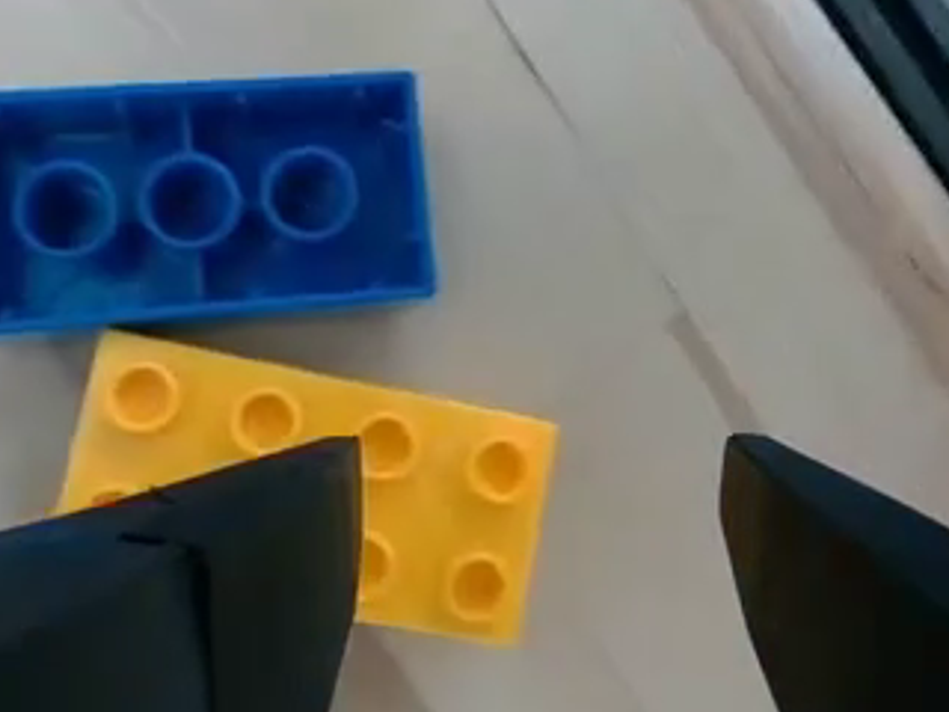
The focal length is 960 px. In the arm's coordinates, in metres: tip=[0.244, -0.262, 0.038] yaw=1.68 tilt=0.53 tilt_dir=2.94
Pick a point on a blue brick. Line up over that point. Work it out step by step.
Blue brick: at (182, 203)
Going straight down, the gripper lands at: (506, 479)
Gap right in the picture ≈ -0.044 m
Gap up in the picture ≈ 0.037 m
Picture right, in the arm's axes = (cos(yaw), sin(yaw)) = (cos(1.68), sin(1.68)) = (-0.109, 0.994)
Picture up, in the arm's axes = (-sin(yaw), cos(yaw)) = (-0.994, -0.109)
Move = gap right × picture right + gap up × picture up = -0.044 × (-0.109, 0.994) + 0.037 × (-0.994, -0.109) = (-0.032, -0.048) m
Target = tip + move = (0.244, -0.262) + (-0.032, -0.048) = (0.212, -0.310) m
Length of the move = √((-0.032)² + (-0.048)²) = 0.058 m
Lined up already (within 0.02 m)? 0.058 ≥ 0.02, so no
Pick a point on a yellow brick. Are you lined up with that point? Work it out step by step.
Yellow brick: at (387, 485)
Going straight down, the gripper lands at: (506, 479)
Gap right in the picture ≈ -0.016 m
Gap up in the picture ≈ 0.000 m
Picture right, in the arm's axes = (cos(yaw), sin(yaw)) = (cos(1.68), sin(1.68)) = (-0.109, 0.994)
Picture up, in the arm's axes = (-sin(yaw), cos(yaw)) = (-0.994, -0.109)
Move = gap right × picture right + gap up × picture up = -0.016 × (-0.109, 0.994) + 0.000 × (-0.994, -0.109) = (0.002, -0.016) m
Target = tip + move = (0.244, -0.262) + (0.002, -0.016) = (0.246, -0.278) m
Length of the move = √(0.002² + (-0.016)²) = 0.016 m
Lined up (within 0.02 m)? 0.016 < 0.02, so yes
